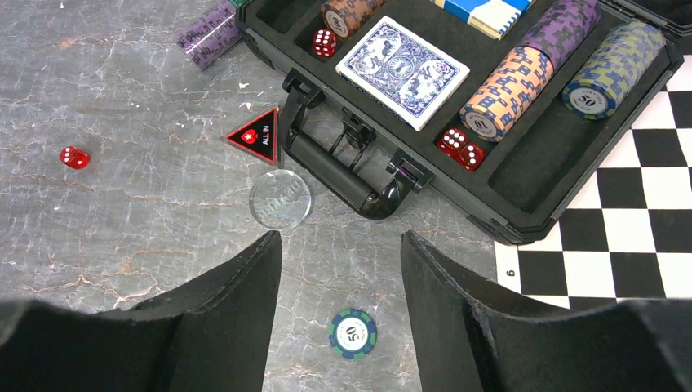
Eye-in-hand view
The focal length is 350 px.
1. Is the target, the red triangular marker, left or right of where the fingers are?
Left.
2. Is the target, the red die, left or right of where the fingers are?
Left.
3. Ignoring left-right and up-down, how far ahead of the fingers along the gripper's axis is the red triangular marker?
About 18.3 cm.
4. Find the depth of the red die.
About 35.3 cm.
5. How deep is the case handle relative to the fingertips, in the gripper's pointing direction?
About 12.8 cm.
